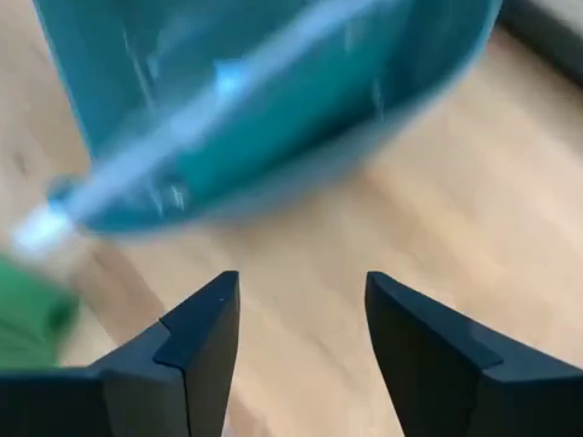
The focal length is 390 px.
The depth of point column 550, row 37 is 235 millimeters.
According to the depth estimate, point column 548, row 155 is 236 millimeters from the camera.
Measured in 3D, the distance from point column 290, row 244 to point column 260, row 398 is 97 millimeters.
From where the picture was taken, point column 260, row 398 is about 241 millimeters away.
